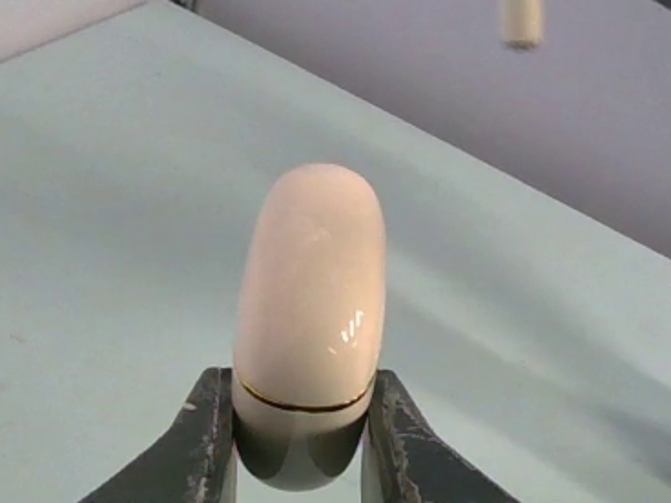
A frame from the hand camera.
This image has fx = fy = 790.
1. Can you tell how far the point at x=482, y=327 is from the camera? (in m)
approximately 0.619 m
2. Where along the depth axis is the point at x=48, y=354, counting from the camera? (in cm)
approximately 48.2 cm
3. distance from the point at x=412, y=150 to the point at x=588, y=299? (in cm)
approximately 22.7 cm
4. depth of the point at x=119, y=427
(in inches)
approximately 18.0 in
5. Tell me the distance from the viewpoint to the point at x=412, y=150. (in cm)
approximately 79.0 cm
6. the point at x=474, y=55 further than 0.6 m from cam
yes
